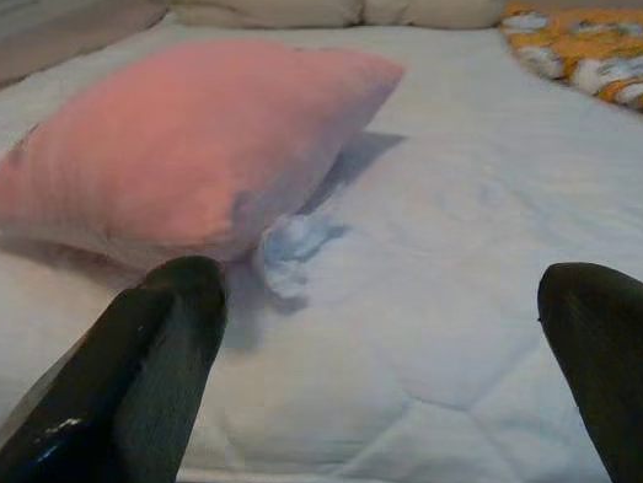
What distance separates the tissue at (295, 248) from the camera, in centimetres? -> 41.6 centimetres.
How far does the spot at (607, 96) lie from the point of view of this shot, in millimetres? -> 748 millimetres.
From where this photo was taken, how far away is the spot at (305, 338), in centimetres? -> 36.6 centimetres.
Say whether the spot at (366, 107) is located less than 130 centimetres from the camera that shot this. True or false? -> True.
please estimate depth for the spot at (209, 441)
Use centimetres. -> 33.7 centimetres.
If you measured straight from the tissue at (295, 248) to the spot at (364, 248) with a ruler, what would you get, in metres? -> 0.063 metres.
